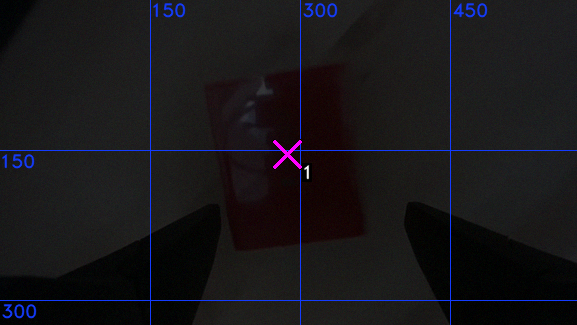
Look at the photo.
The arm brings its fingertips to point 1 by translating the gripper 11 mm left, 26 mm up and 7 mm back.
